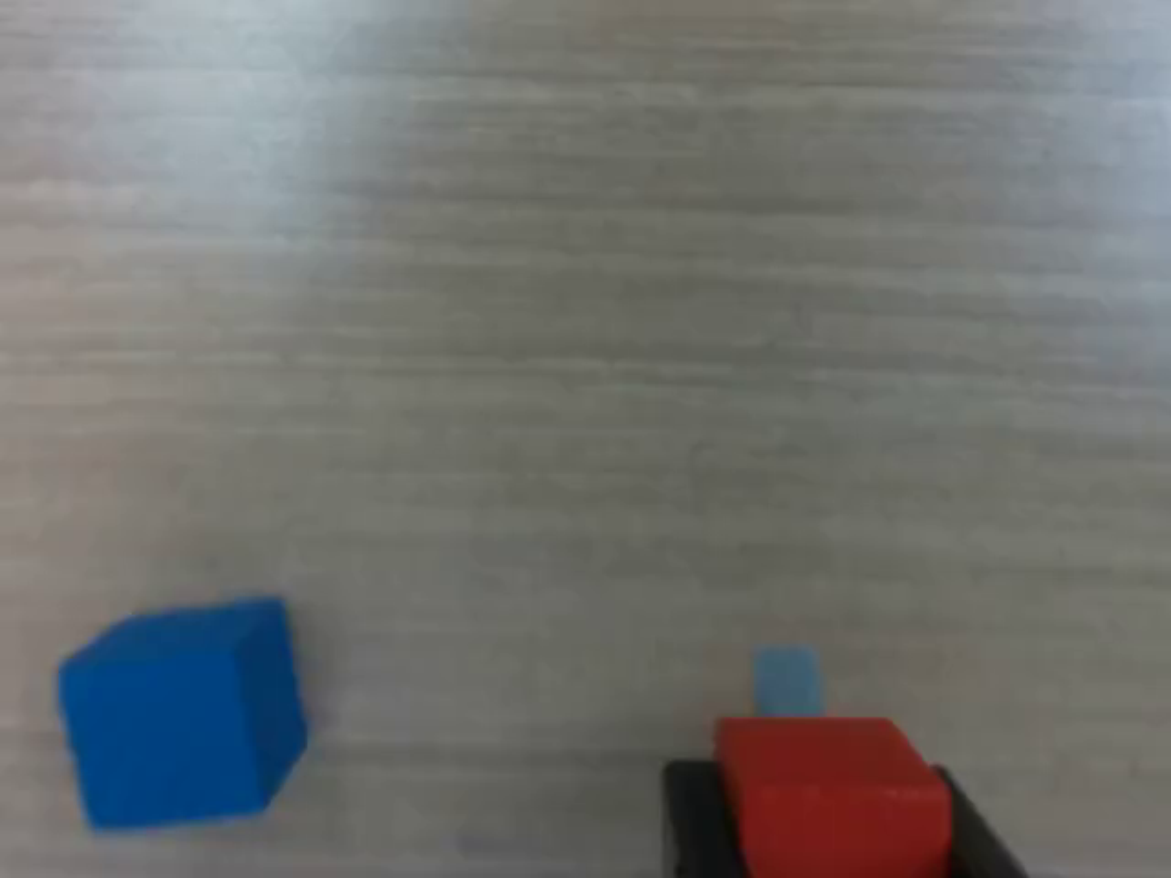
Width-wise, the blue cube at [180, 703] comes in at 0.03m.
